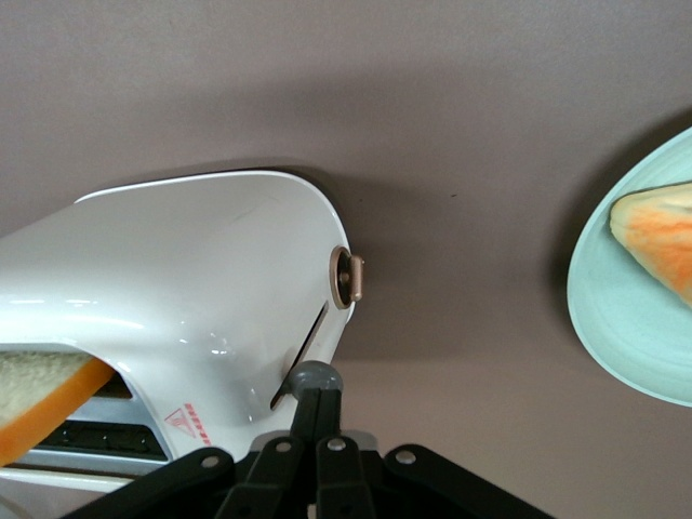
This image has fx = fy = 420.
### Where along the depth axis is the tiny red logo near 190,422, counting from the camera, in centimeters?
Roughly 17.1 cm from the viewpoint.

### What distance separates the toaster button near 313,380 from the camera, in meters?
0.175 m or so.

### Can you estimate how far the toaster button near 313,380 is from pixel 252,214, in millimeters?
Roughly 94 mm.

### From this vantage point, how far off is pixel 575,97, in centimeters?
22.4 cm.

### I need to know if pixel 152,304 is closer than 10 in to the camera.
yep

